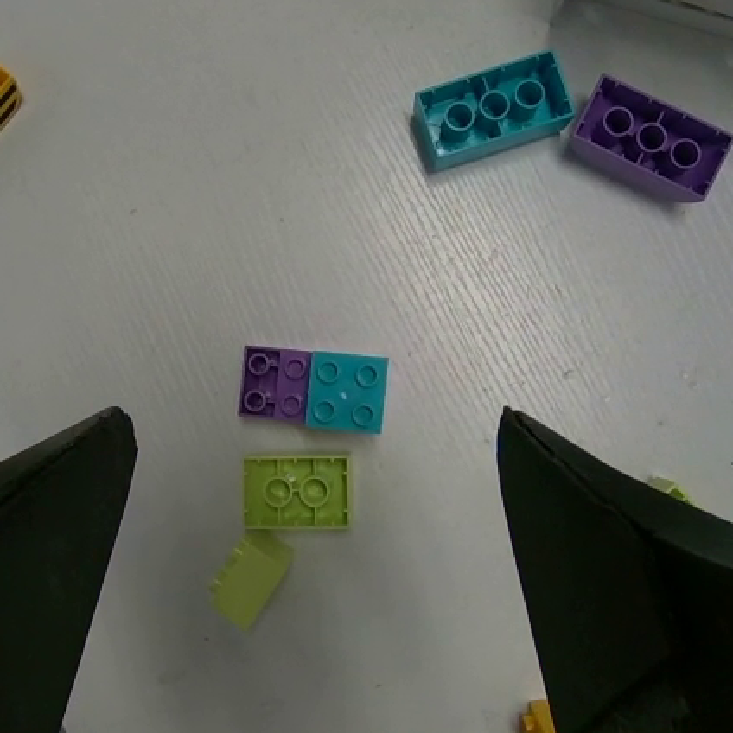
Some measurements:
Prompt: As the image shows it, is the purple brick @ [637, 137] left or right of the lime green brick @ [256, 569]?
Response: right

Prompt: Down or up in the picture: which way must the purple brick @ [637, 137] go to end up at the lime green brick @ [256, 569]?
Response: down

